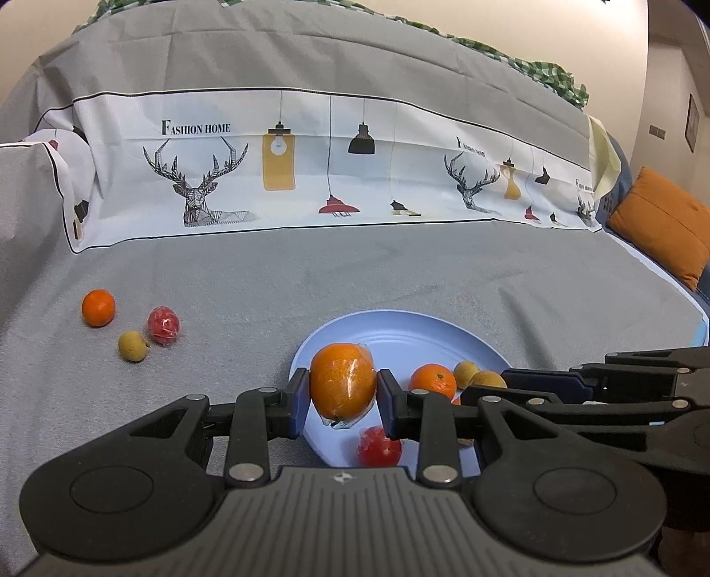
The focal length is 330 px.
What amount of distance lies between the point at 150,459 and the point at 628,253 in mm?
1300

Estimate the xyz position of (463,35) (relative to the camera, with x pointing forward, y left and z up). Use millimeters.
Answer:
(704, -348, 777)

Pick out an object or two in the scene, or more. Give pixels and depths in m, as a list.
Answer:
- red wrapped fruit (164,326): 0.255 m
- yellowish fruit (132,345): 0.231 m
- wrapped orange (343,387): 0.137 m

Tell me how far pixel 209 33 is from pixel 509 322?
2.261 feet

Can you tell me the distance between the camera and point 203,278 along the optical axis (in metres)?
0.36

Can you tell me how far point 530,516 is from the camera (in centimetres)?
4.2

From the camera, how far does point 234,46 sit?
45.0 centimetres

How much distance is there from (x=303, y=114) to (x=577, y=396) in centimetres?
60.8

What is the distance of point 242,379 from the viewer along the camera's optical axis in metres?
0.25

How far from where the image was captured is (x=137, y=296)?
1.018 feet

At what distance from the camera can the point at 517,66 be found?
0.75 meters

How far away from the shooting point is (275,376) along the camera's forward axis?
263mm

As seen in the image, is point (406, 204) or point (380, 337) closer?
point (380, 337)

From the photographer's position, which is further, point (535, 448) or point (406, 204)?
point (406, 204)

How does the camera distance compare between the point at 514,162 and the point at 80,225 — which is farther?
the point at 514,162

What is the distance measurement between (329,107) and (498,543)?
66.4 centimetres

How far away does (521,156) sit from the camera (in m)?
0.78

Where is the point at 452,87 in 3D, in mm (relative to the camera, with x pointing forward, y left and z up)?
(638, -252, 496)
